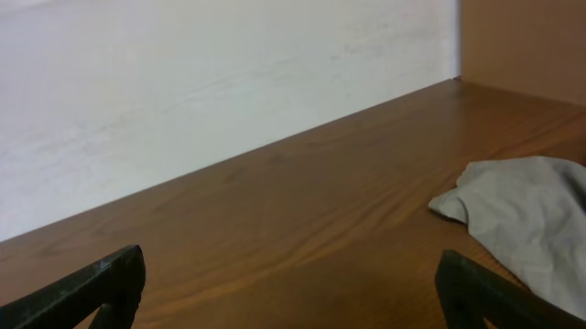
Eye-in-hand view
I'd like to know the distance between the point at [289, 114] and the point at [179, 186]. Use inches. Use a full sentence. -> The vector from the point at [289, 114] to the point at [179, 186] has a length of 10.1 in.
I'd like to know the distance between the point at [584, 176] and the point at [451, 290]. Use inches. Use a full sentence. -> The vector from the point at [584, 176] to the point at [451, 290] has a length of 12.3 in.
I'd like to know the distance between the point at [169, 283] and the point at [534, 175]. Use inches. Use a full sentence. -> The vector from the point at [169, 283] to the point at [534, 175] has a length of 16.4 in.
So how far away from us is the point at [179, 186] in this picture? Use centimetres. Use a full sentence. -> The point at [179, 186] sits 56.2 cm from the camera.
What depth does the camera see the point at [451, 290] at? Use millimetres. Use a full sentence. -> The distance from the camera to the point at [451, 290] is 87 mm.
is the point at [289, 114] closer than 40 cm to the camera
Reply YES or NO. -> NO
